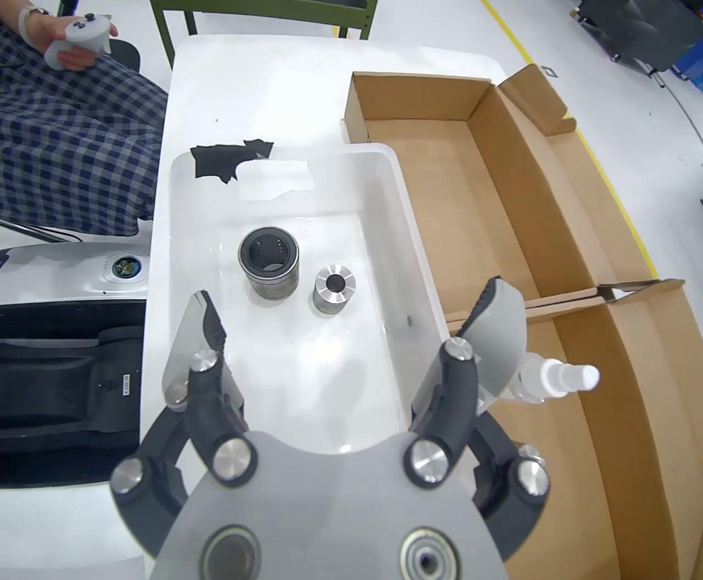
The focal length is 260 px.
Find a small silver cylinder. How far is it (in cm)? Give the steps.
Location: (335, 283)
Endpoints: (315, 279), (350, 298)
Apparent size = sqrt((350 - 315)^2 + (298 - 279)^2) = 40 px
Physical size ≈ 3.7 cm
Depth = focal length * physical size / apparent size = 260 * 3.7 / 40 = 24.1 cm
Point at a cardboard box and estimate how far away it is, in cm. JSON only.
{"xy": [508, 196], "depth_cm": 35.2}
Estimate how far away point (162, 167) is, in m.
0.316
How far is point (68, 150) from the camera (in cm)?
33.6
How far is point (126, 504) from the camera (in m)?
0.062
